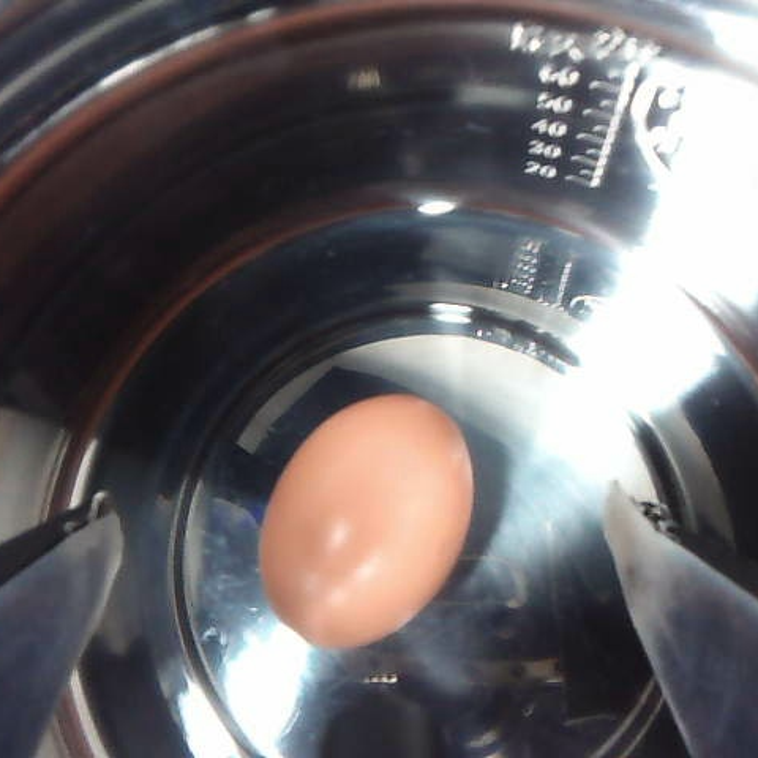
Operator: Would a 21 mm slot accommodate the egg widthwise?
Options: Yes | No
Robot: No
